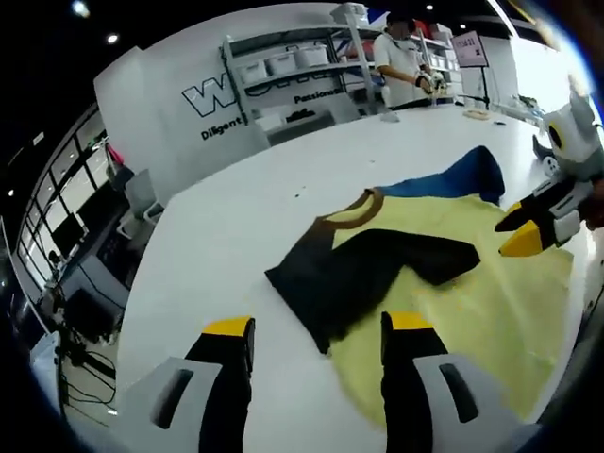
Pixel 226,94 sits 195.1 cm from the camera.
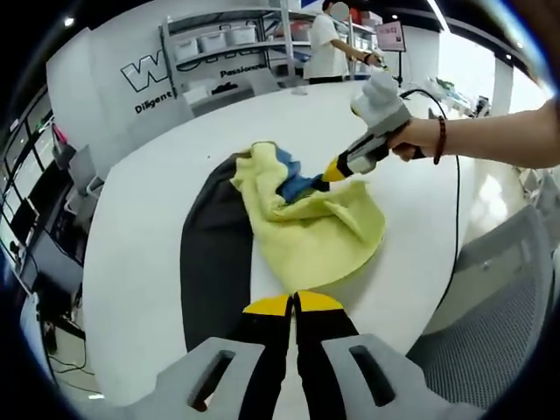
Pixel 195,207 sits 32.2 cm from the camera.
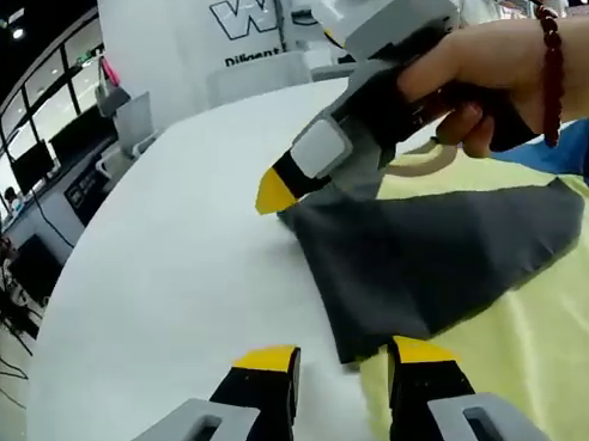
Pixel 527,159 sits 22.3 cm from the camera.
